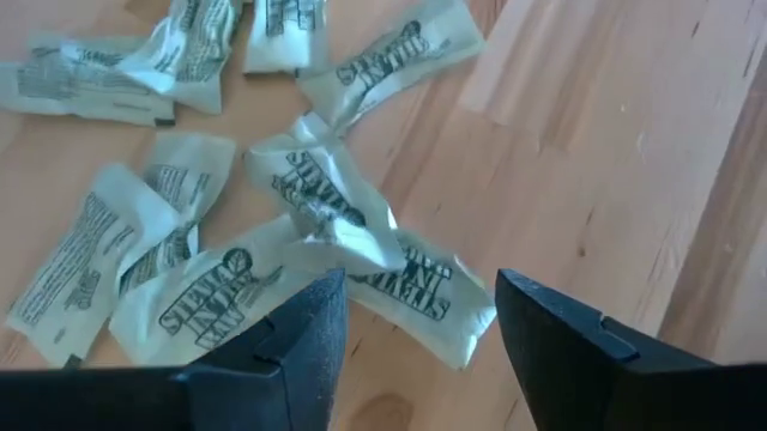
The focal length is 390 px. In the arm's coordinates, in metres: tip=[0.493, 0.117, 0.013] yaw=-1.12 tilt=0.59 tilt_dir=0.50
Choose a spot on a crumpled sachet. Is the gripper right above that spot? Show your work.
Crumpled sachet: pixel (358, 244)
Going straight down, the gripper lands at: (425, 284)
Error right in the image ≈ -0.019 m
Error up in the image ≈ 0.011 m
Image right, in the arm's axes = (cos(yaw), sin(yaw)) = (cos(-1.12), sin(-1.12)) = (0.436, -0.900)
Image up, in the arm's axes = (-sin(yaw), cos(yaw)) = (0.900, 0.436)
Move = error right · image right + error up · image up = -0.019 · (0.436, -0.900) + 0.011 · (0.900, 0.436) = (0.002, 0.022) m
Target = tip + move = (0.493, 0.117) + (0.002, 0.022) = (0.495, 0.139) m
Distance to move = √(0.002² + 0.022²) = 0.022 m
Lined up (within 0.02 m)? 0.022 ≥ 0.02, so no
